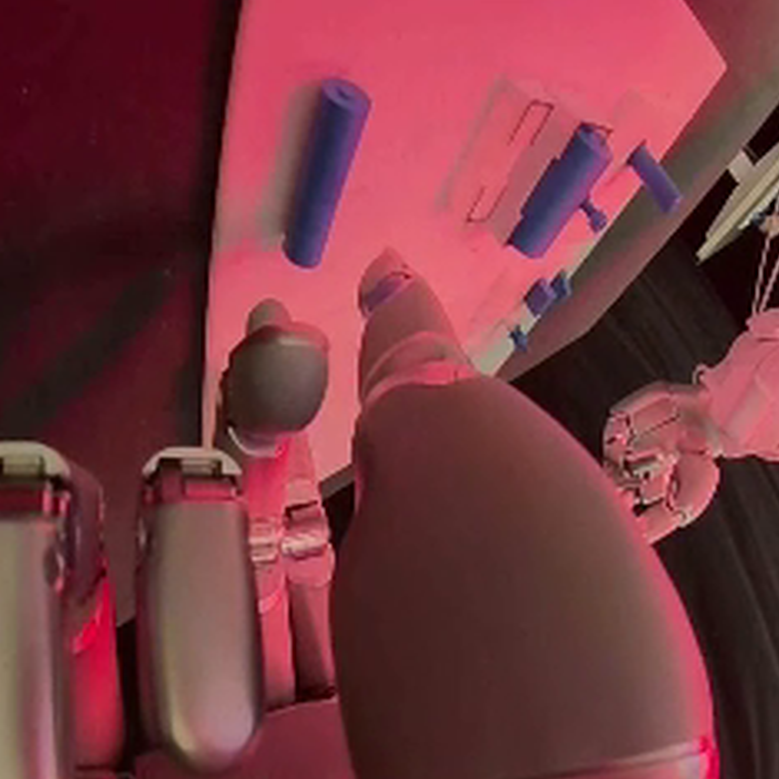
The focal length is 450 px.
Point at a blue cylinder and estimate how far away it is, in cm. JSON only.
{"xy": [343, 107], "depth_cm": 10.3}
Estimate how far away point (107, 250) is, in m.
0.109
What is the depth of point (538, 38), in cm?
13.6
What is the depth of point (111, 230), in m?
0.106
